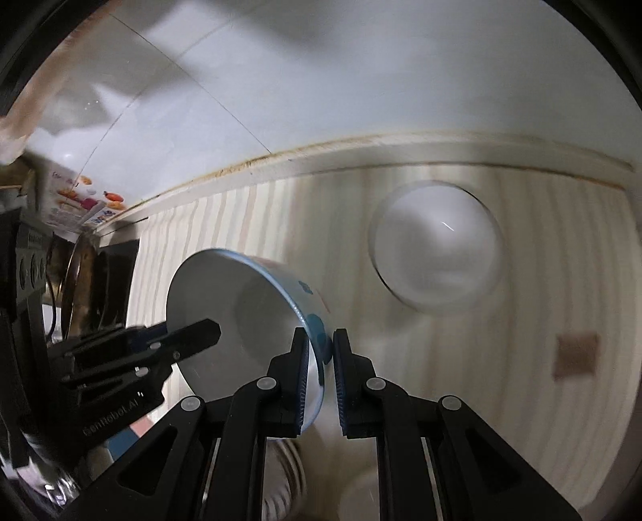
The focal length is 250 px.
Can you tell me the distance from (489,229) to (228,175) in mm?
331

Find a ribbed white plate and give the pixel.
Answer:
(280,477)

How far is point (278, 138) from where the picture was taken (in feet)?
0.81

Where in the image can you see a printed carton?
(80,200)

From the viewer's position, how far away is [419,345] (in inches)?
8.64

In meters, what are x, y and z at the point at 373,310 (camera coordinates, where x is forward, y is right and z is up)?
(0.242, 0.052, -0.037)

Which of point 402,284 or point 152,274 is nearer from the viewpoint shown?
point 402,284

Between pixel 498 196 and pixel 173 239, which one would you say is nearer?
pixel 498 196

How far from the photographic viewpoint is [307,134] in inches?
9.41

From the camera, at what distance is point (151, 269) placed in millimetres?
403

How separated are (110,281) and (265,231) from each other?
1.758 ft

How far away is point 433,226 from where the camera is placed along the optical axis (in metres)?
0.23

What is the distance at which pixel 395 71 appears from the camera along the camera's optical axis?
14.2 cm

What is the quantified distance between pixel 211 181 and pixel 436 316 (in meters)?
0.34

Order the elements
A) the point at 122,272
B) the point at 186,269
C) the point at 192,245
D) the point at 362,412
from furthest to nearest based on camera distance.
the point at 122,272, the point at 192,245, the point at 186,269, the point at 362,412

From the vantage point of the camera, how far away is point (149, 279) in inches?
15.75

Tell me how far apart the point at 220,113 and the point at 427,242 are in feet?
0.82

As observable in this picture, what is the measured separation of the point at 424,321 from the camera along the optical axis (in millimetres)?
222

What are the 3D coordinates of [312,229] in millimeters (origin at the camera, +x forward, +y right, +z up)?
(283, -10, 51)
